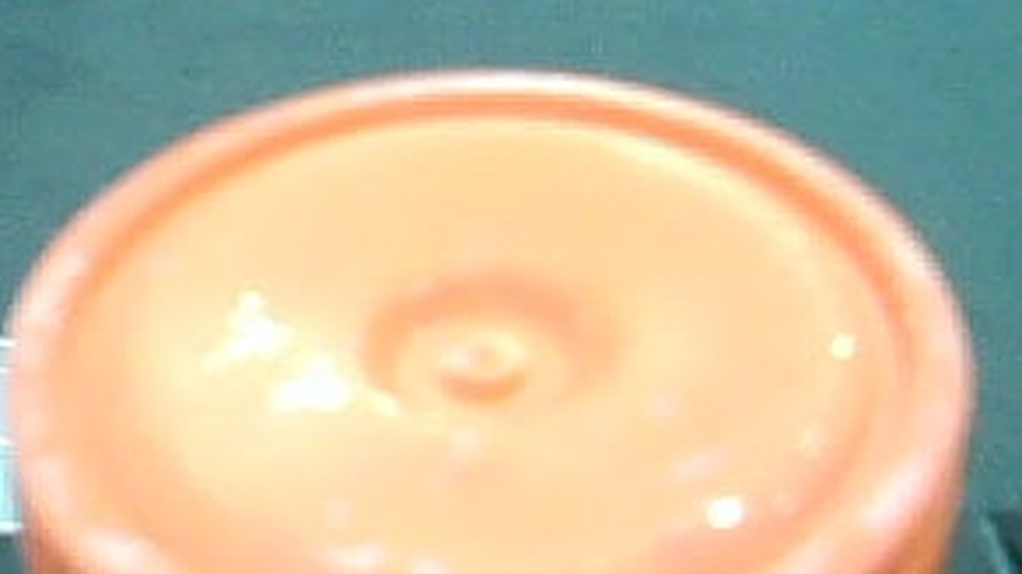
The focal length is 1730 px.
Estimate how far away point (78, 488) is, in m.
0.077
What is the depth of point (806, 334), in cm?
8.3
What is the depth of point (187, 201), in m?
0.090
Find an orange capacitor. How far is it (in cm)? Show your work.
Location: (488, 432)
Endpoints: (29, 567), (939, 567)
Apparent size = 939 - 29 = 910 px
Actual size: about 4.1 cm
Depth = focal length * actual size / apparent size = 1730 * 4.1 / 910 = 7.8 cm
